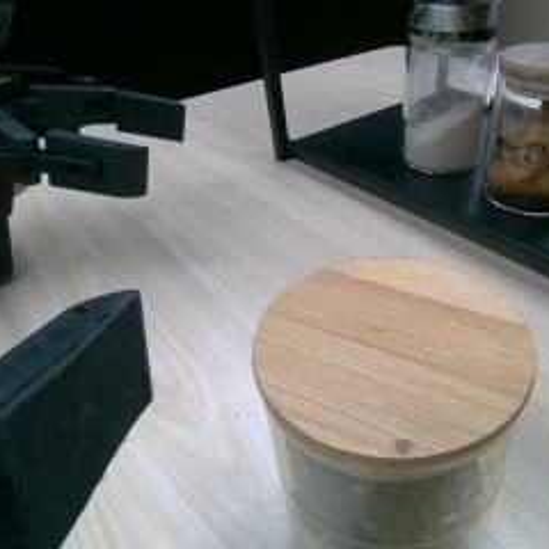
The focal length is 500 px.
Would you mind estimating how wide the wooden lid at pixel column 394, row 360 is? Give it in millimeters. Close to 74 millimeters.
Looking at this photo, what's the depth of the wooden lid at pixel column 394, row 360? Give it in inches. Looks like 5.3 inches.
